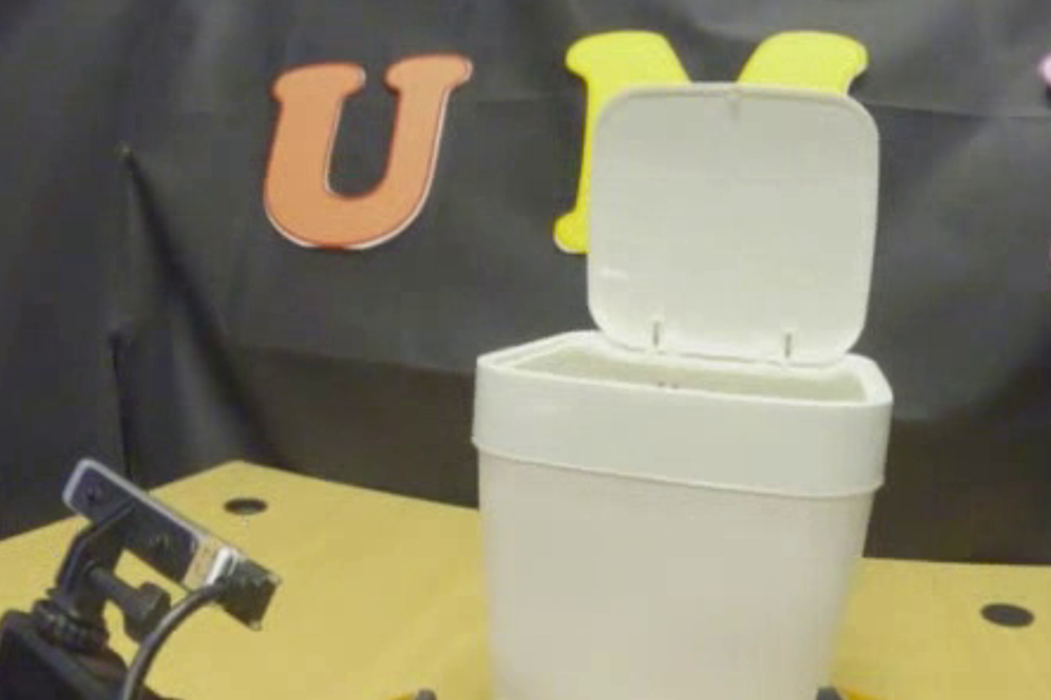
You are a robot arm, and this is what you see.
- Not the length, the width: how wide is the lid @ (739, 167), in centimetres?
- Approx. 19.6 centimetres.
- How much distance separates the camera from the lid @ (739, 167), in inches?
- Approx. 19.2 inches.
